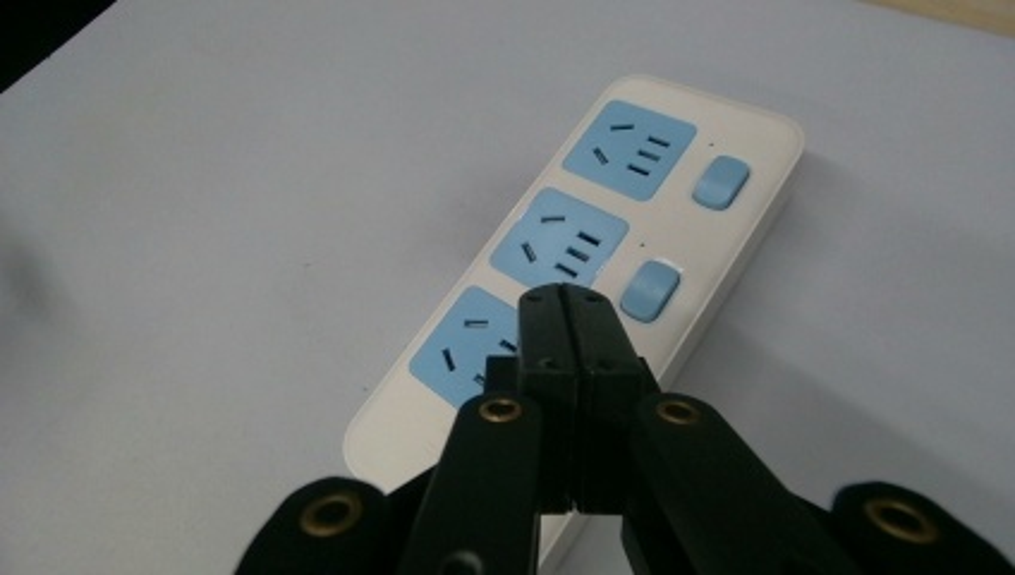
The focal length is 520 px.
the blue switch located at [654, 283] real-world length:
2 cm
